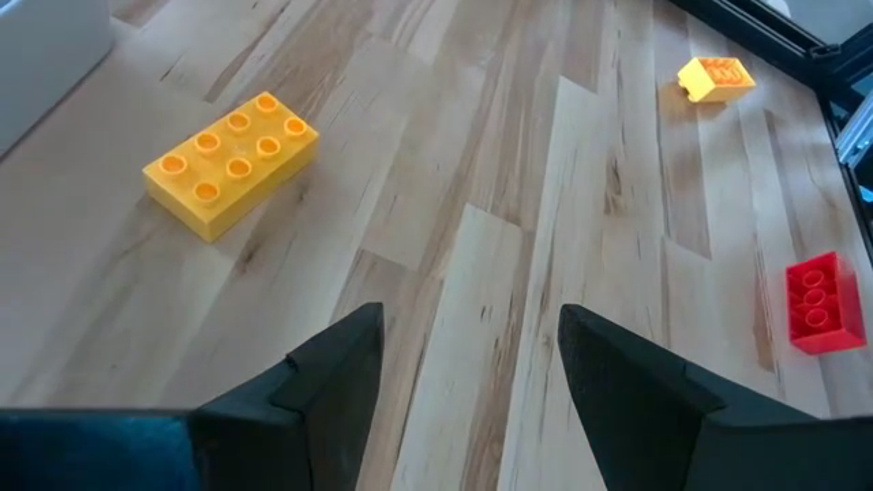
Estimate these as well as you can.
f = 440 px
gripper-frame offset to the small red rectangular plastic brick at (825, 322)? 23.0 cm right; 8.0 cm down; 14.5 cm forward
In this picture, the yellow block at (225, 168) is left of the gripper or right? left
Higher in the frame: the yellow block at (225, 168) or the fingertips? the yellow block at (225, 168)
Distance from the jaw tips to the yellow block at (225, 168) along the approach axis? 7.5 cm
